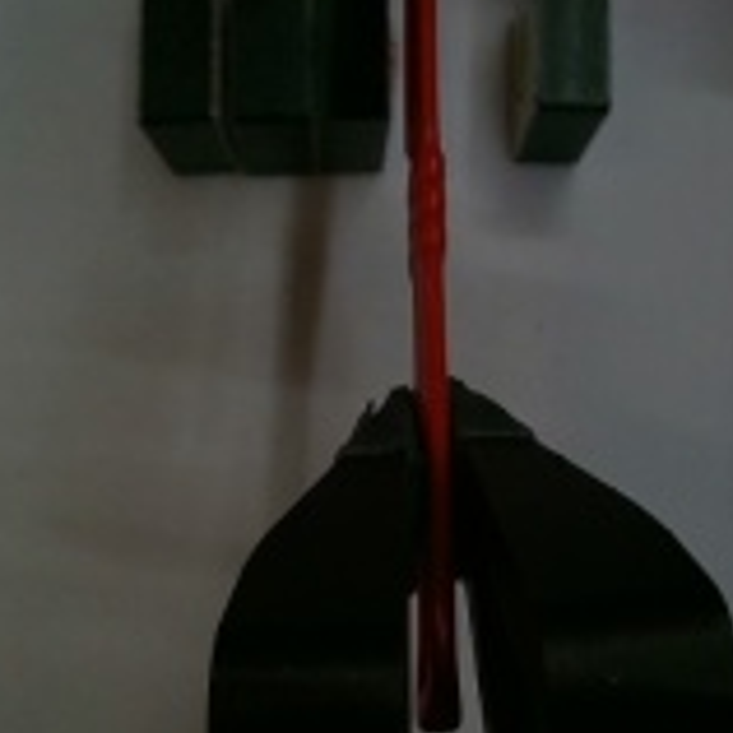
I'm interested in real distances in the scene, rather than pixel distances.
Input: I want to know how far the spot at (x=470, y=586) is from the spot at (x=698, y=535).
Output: Around 0.137 meters.
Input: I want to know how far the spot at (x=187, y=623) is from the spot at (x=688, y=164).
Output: Around 0.192 meters.
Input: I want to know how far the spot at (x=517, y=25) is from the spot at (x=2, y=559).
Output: Around 0.202 meters.
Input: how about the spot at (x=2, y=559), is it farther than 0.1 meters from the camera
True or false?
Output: True.
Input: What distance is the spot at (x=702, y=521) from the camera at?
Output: Around 0.222 meters.
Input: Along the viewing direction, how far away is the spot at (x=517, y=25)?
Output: Around 0.229 meters.
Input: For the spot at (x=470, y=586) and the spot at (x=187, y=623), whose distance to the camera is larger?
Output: The spot at (x=187, y=623).
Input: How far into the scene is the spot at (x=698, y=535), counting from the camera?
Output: Around 0.221 meters.
